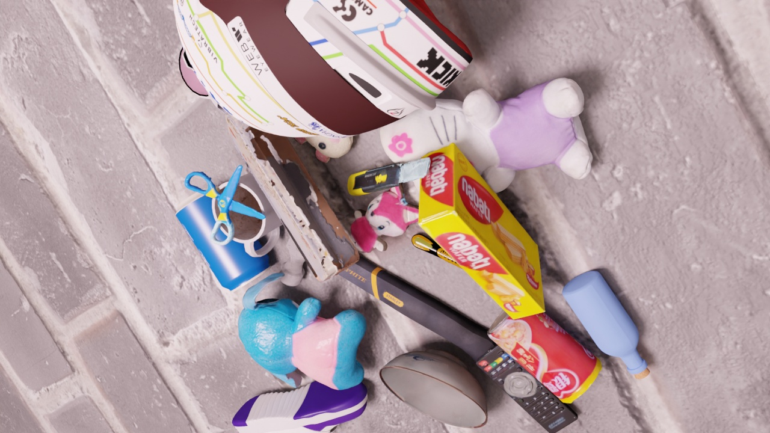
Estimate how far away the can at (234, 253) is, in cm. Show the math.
Edge pixels: (186, 203), (252, 279)
Real size across the view ~ 14.6 cm
Size in the image = sqrt((252 - 186)**2 + (279 - 203)**2) = 101 px
Focal length ~ 550 px
Depth = focal length * real size / size in the image = 550 * 14.6 / 101 = 79.5 cm
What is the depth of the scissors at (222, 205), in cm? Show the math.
Edge pixels: (191, 172), (227, 243)
Real size across the view ~ 10.1 cm
Size in the image = sqrt((227 - 191)**2 + (243 - 172)**2) = 80 px
Depth = focal length * real size / size in the image = 550 * 10.1 / 80 = 69.4 cm
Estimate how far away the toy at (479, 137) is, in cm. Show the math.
Edge pixels: (385, 153), (582, 125)
Real size across the view ~ 21.3 cm
Size in the image = sqrt((582 - 385)**2 + (153 - 125)**2) = 199 px
Depth = focal length * real size / size in the image = 550 * 21.3 / 199 = 58.9 cm
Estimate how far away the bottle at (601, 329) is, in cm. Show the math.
Edge pixels: (576, 276), (644, 377)
Real size across the view ~ 13.9 cm
Size in the image = sqrt((644 - 576)**2 + (377 - 276)**2) = 122 px
Depth = focal length * real size / size in the image = 550 * 13.9 / 122 = 62.7 cm
